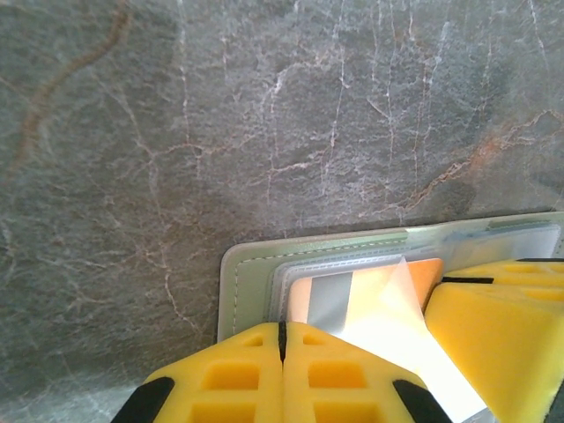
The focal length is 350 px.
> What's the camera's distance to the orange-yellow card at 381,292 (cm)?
About 10.6 cm
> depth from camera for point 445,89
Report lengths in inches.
About 3.8 in
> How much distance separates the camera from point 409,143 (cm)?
About 9.7 cm
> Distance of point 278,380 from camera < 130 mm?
Yes
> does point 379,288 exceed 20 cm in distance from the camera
No
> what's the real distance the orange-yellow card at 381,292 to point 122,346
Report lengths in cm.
About 7.3 cm
